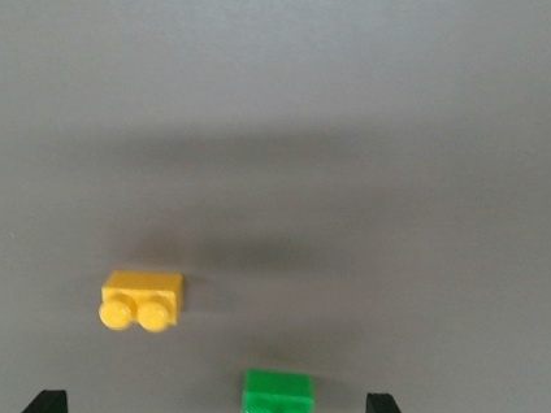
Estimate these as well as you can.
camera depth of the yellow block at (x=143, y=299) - 42.0 cm
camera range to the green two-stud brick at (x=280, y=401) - 45.2 cm
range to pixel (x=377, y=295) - 46.7 cm
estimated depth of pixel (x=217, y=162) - 42.6 cm
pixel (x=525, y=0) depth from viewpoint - 39.6 cm
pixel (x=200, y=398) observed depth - 49.5 cm
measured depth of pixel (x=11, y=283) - 45.3 cm
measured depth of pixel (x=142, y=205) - 43.5 cm
